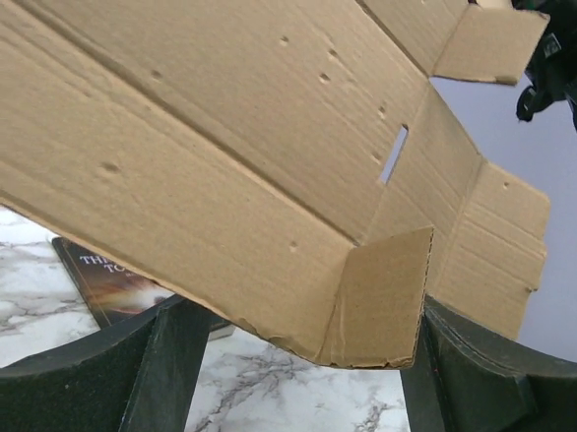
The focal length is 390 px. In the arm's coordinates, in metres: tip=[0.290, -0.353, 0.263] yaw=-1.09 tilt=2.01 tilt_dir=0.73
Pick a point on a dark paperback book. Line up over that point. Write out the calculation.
Dark paperback book: pixel (116, 294)
Spot straight below the gripper: (300, 289)
Gap right in the image ≈ -0.132 m
Gap up in the image ≈ 0.261 m
Image right, in the arm's axes = (cos(yaw), sin(yaw)) = (cos(-1.09), sin(-1.09)) = (0.462, -0.887)
Image up, in the arm's axes = (-sin(yaw), cos(yaw)) = (0.887, 0.462)
Move = gap right × image right + gap up × image up = -0.132 × (0.462, -0.887) + 0.261 × (0.887, 0.462) = (0.171, 0.238) m
Target = tip + move = (0.290, -0.353) + (0.171, 0.238) = (0.461, -0.115) m
Length of the move = √(0.171² + 0.238²) = 0.293 m
Lined up to begin with (within 0.02 m)? 0.293 ≥ 0.02, so no
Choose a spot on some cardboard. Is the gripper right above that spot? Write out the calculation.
Cardboard: pixel (204, 142)
Spot straight below the gripper: (300, 289)
Gap right in the image ≈ -0.051 m
Gap up in the image ≈ -0.009 m (measured in the arm's xy plane; from this camera angle, the point appears above the landing spot)
Image right, in the arm's axes = (cos(yaw), sin(yaw)) = (cos(-1.09), sin(-1.09)) = (0.462, -0.887)
Image up, in the arm's axes = (-sin(yaw), cos(yaw)) = (0.887, 0.462)
Move = gap right × image right + gap up × image up = -0.051 × (0.462, -0.887) + (-0.009) × (0.887, 0.462) = (-0.032, 0.041) m
Target = tip + move = (0.290, -0.353) + (-0.032, 0.041) = (0.258, -0.312) m
Length of the move = √((-0.032)² + 0.041²) = 0.052 m
Lined up (within 0.02 m)? 0.052 ≥ 0.02, so no
